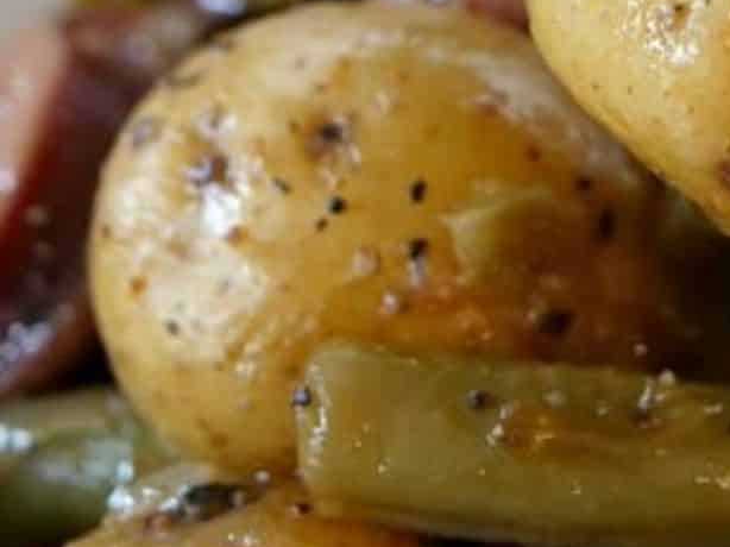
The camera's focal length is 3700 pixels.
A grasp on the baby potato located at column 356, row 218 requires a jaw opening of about 3.2 centimeters.
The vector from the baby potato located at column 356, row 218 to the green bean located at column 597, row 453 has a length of 2.6 centimeters.
